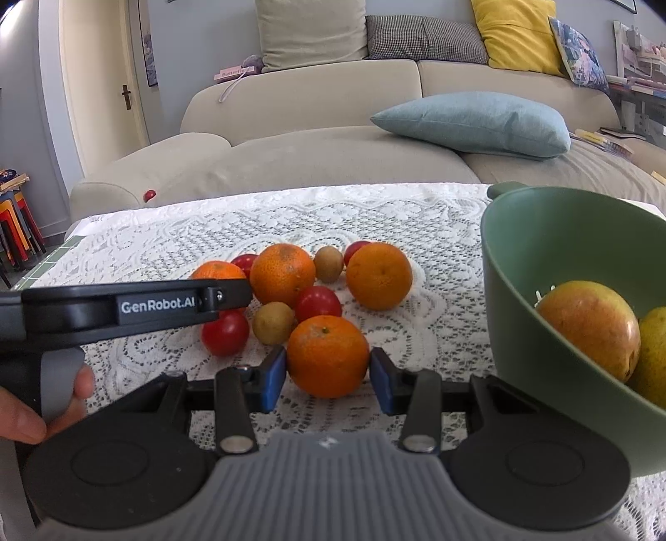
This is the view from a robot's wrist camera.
How far is the spot at x=142, y=145 from me, looking through this camera? Reply in plain English.
It's 234.1 centimetres away.

How far is the spot at x=541, y=255 from me, looking through this camera? Reply in plain English.
It's 18.0 centimetres away.

How far is the spot at x=164, y=160 from me, looking through this camera? Reply in plain English.
It's 78.5 centimetres away.

How far is the spot at x=334, y=327 from me, looking through this camera? Reply in plain English.
It's 14.0 centimetres away.

How far is the spot at x=504, y=350 from me, looking through this camera? Reply in plain English.
It's 10.7 centimetres away.

How far is the spot at x=271, y=289 from me, looking through this camera? Reply in plain English.
It's 20.2 centimetres away.

